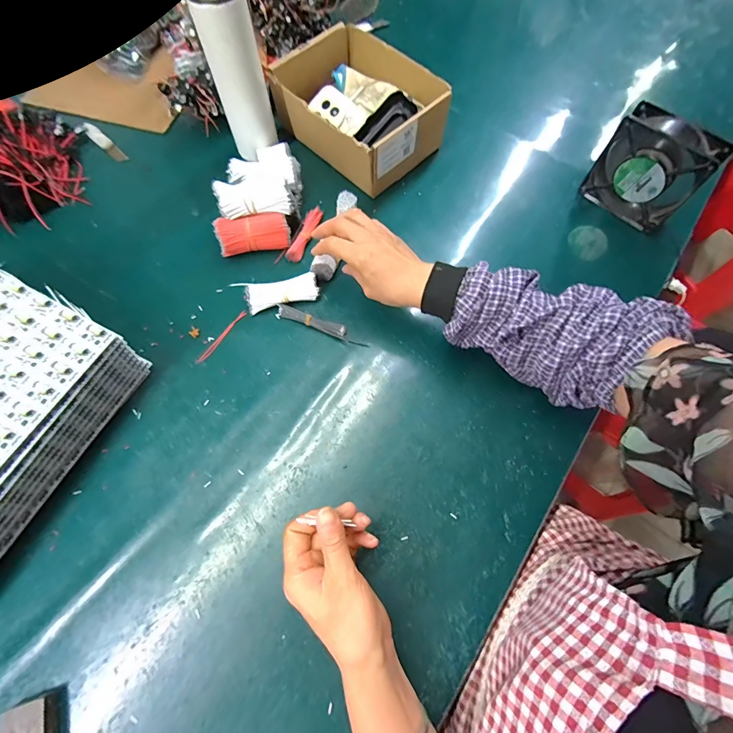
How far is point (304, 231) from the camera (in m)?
0.503
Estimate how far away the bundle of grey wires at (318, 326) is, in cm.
45.6
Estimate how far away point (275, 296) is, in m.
0.453
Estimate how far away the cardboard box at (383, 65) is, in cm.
55.0
